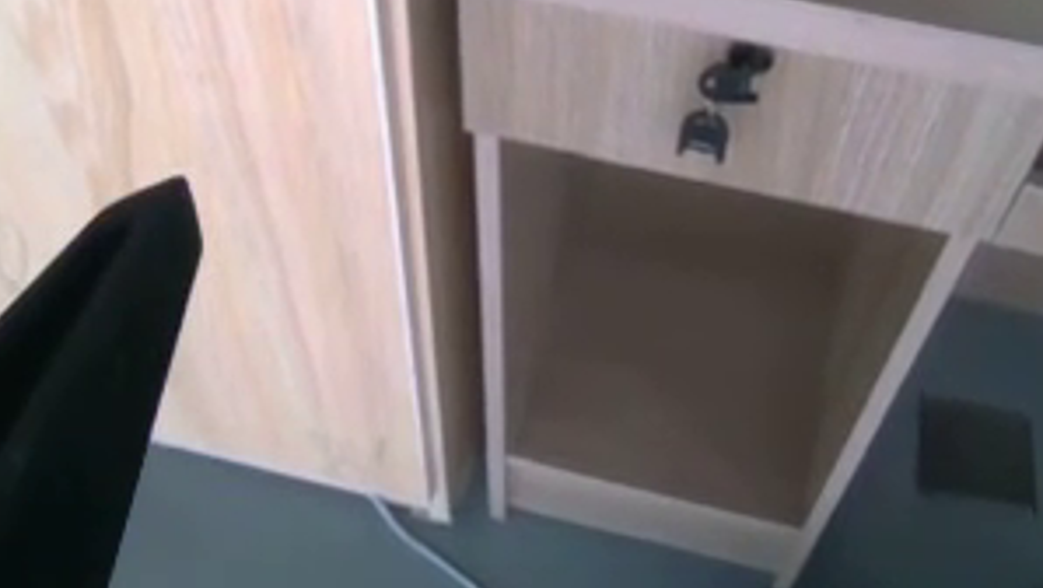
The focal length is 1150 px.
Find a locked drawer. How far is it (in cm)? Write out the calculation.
Pixel: (862, 138)
Edges: (464, 60), (1024, 172)
Apparent span = sqrt((1024 - 464)**2 + (172 - 60)**2) = 571 px
Real span ~ 29.2 cm
Distance from the camera = focal length * real span / apparent span = 1150 * 29.2 / 571 = 58.8 cm
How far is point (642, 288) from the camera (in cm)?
111.9
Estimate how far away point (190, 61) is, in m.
0.640
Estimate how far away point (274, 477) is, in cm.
114.1
